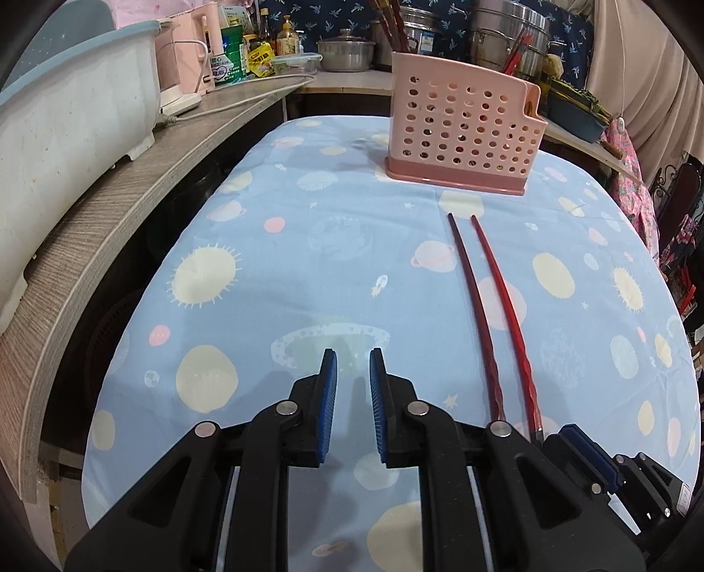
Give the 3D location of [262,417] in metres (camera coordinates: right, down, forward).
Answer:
(-0.027, 0.040, 0.072)

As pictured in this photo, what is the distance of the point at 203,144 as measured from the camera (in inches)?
9.27

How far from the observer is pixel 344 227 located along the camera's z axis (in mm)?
236

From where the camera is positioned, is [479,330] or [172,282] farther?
[172,282]

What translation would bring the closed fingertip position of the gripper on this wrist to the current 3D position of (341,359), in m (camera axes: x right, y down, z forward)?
(-0.007, 0.011, 0.033)

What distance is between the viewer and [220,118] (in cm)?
29.1

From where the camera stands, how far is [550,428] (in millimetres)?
126

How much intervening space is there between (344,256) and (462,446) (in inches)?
6.72

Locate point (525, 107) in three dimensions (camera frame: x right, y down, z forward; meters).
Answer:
(0.222, -0.230, 0.239)

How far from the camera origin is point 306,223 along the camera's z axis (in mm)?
238

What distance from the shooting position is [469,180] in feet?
0.914

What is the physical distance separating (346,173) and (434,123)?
116 mm

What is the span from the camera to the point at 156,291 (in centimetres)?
19.2

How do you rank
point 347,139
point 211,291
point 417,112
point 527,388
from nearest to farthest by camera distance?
point 527,388 → point 211,291 → point 417,112 → point 347,139

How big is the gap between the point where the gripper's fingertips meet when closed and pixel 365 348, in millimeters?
39

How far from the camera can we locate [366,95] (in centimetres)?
51.2

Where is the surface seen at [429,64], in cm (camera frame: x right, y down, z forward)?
(7.1, -20.7, 18.2)

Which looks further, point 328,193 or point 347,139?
point 347,139

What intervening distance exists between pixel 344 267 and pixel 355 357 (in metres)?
0.073

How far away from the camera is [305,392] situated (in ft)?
0.299

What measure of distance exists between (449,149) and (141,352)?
1.141ft

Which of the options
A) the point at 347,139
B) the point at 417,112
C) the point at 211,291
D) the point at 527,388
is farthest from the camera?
the point at 347,139

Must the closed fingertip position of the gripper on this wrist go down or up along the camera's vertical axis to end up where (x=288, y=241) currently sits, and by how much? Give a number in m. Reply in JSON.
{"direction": "up", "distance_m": 0.072}

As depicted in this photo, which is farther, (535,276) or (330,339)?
(535,276)

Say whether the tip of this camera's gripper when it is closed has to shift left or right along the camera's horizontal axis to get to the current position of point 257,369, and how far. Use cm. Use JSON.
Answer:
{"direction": "left", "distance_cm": 6.0}

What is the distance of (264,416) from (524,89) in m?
0.332

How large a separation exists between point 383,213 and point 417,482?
0.219 m
